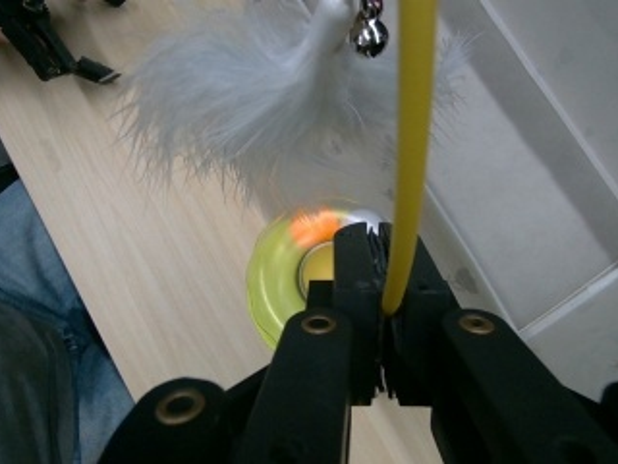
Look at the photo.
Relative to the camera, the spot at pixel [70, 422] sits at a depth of 16.9 inches.
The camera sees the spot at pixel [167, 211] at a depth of 17.8 inches.
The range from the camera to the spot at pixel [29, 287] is 18.4 inches.
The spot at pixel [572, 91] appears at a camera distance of 17.7 inches.
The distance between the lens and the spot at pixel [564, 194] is 17.8 inches.
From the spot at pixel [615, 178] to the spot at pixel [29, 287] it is 25.8 inches.
